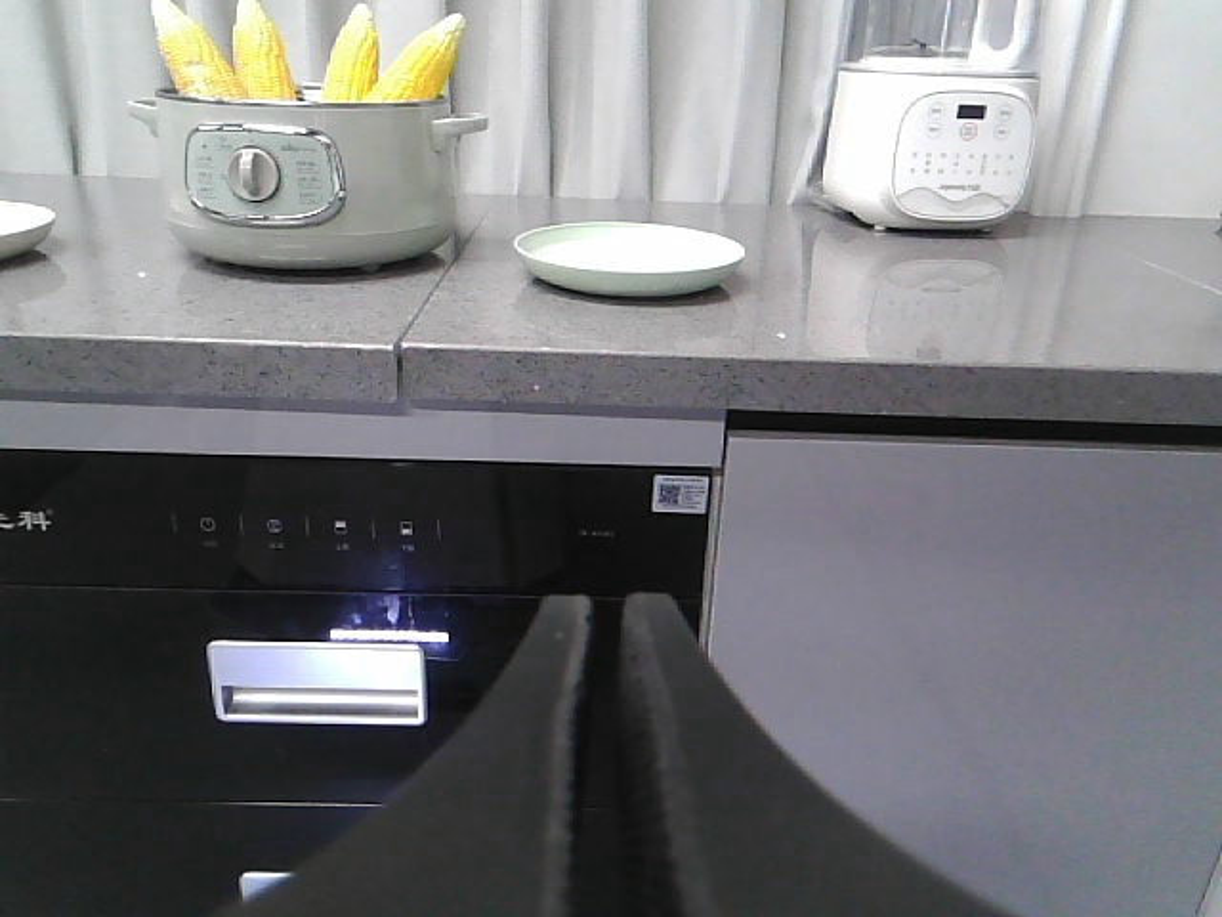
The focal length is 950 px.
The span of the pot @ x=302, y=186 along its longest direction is 23 centimeters.
